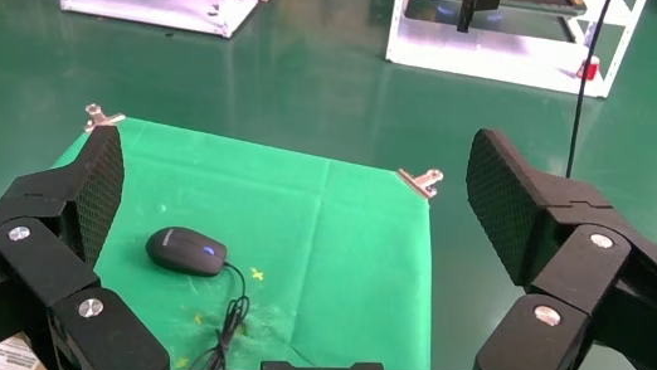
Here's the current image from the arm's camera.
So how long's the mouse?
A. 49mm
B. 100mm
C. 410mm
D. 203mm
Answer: B. 100mm
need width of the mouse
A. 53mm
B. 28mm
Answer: A. 53mm
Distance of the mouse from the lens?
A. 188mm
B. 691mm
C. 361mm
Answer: B. 691mm
